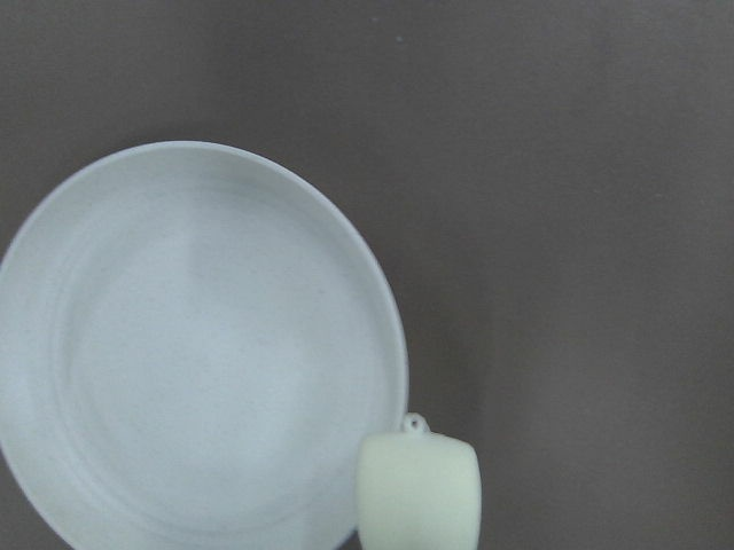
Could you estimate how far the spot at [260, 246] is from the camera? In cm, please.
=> About 24.9 cm from the camera.
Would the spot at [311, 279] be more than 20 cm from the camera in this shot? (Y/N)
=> Y
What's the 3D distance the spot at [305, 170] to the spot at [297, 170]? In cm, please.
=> Around 0.4 cm.
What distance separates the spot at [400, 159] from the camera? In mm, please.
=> Approximately 241 mm.
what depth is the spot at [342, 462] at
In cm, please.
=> About 24.0 cm.
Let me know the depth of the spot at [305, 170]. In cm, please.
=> It's 25.0 cm away.
